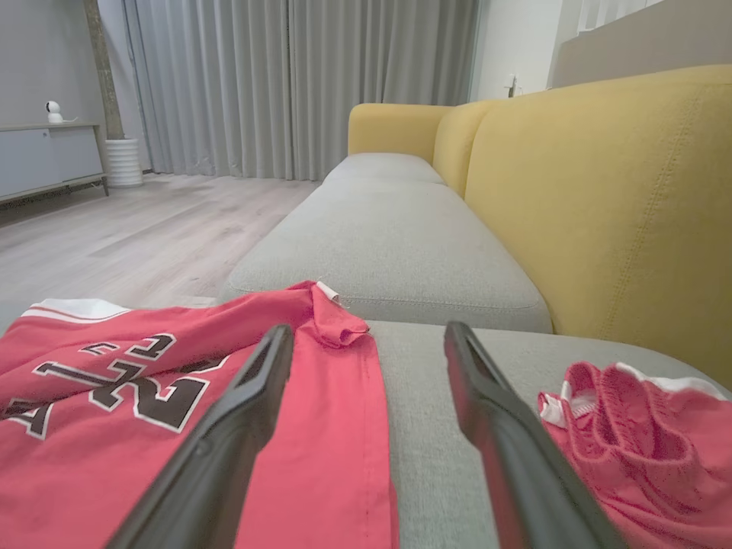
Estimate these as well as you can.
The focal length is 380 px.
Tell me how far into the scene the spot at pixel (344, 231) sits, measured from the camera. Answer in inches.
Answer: 31.4 in
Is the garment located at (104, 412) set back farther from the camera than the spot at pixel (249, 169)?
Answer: no
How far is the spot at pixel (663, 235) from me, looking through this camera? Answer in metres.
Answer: 0.463 m
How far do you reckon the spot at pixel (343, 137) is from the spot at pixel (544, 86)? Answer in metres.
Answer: 2.196 m
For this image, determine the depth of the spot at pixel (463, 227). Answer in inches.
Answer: 34.8 in
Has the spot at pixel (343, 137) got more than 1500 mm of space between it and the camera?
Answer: yes
